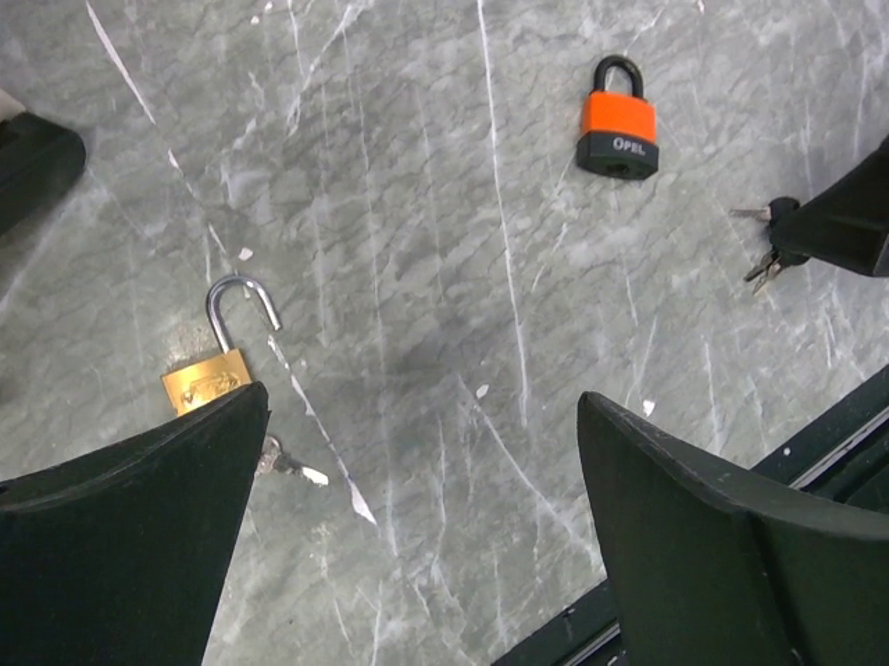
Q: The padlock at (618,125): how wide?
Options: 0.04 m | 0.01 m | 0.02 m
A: 0.04 m
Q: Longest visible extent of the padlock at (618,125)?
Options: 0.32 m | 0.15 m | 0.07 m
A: 0.07 m
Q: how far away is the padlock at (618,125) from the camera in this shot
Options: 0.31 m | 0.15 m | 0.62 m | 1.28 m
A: 0.31 m
